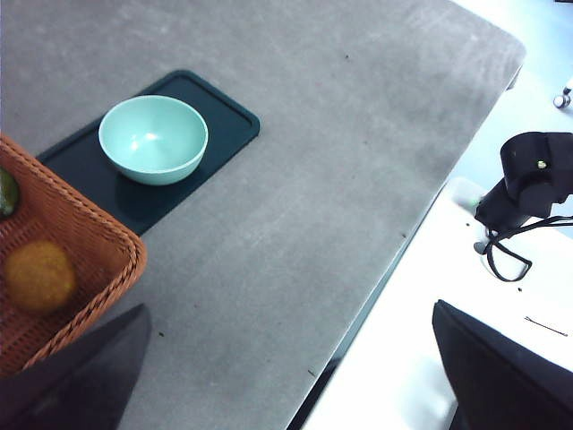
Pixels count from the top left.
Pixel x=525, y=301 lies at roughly 0.512 m from the camera.
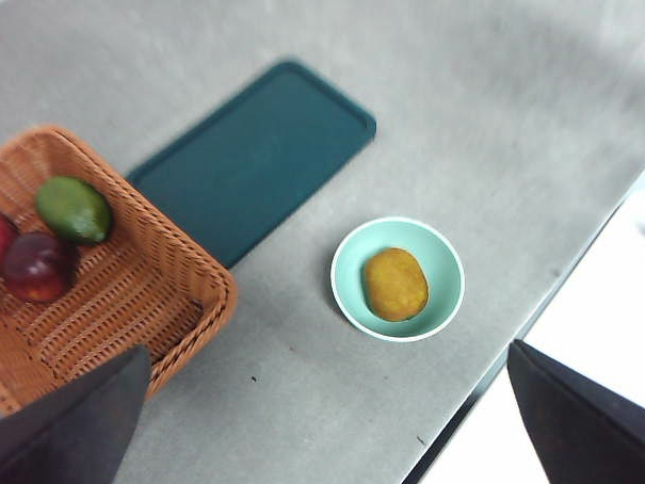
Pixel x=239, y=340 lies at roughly 0.464 m from the camera.
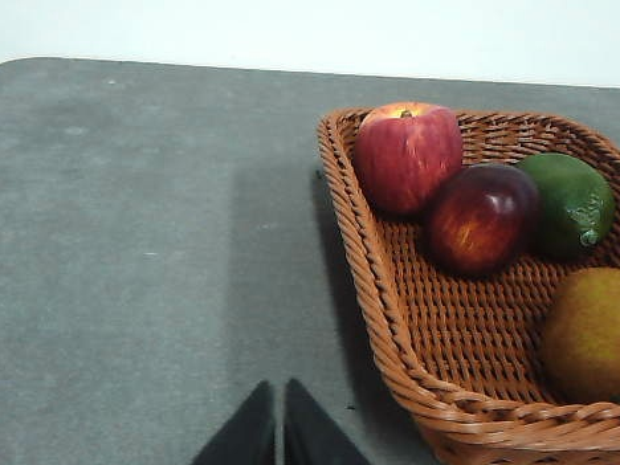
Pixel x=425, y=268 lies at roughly 0.360 m from the camera.
